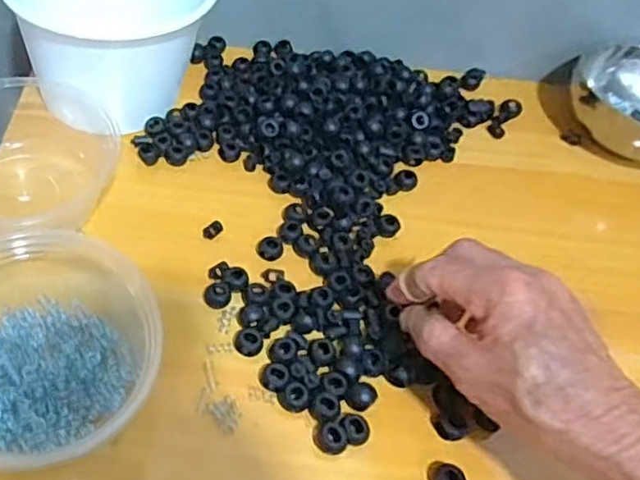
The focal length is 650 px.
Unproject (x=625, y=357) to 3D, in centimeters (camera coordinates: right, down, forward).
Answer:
(19.8, 7.8, 50.6)

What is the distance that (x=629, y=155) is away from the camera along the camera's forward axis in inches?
24.20

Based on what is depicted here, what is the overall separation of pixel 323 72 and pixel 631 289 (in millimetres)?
283

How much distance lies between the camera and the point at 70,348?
0.366 metres

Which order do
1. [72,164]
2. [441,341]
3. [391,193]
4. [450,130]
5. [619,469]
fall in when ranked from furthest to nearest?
1. [450,130]
2. [391,193]
3. [72,164]
4. [441,341]
5. [619,469]

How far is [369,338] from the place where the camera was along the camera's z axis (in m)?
0.440

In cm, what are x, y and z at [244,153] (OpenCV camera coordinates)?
(-6.4, -7.1, 52.5)

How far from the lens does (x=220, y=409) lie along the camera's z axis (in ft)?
1.282

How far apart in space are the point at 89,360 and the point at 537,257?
348 millimetres

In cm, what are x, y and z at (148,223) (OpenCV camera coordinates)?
(-12.8, -1.2, 46.5)

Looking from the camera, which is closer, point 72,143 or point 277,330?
point 277,330

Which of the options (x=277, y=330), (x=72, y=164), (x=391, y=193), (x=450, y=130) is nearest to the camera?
(x=277, y=330)

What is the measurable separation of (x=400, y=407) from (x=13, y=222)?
0.290 m

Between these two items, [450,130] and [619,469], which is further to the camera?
[450,130]

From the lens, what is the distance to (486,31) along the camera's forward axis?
629 mm

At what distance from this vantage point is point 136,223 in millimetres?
461

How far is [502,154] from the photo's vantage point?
0.603 metres

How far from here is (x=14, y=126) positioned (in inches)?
19.42

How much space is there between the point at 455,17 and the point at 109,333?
42.9cm

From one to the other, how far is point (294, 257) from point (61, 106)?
8.58 inches

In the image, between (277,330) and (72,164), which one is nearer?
(277,330)

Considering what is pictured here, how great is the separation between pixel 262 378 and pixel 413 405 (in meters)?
0.093

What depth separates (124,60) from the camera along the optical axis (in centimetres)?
47.1
